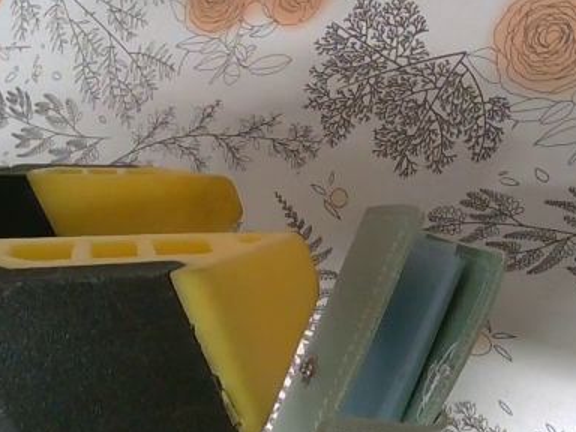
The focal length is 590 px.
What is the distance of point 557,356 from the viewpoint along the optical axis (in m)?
0.17

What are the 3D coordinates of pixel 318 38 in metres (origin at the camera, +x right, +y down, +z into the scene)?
(0.013, -0.071, 0.239)

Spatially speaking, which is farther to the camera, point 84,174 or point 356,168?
point 356,168

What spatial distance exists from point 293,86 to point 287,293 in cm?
14.6

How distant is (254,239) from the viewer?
114mm

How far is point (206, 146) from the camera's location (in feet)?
0.85

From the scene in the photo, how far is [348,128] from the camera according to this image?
8.84 inches

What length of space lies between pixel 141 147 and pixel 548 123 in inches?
6.97

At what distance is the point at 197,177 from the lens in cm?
18.9

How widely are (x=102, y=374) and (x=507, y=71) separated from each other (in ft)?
0.55

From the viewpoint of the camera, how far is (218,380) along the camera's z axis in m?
0.10

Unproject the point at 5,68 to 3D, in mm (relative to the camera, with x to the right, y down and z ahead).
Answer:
(-160, -83, 344)

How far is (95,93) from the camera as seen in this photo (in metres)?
0.30

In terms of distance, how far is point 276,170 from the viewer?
0.24 metres

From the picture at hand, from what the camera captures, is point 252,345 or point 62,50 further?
point 62,50

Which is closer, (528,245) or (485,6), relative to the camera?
(528,245)

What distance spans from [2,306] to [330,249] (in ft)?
0.48

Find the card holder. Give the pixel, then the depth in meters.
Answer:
(404, 329), 0.136 meters
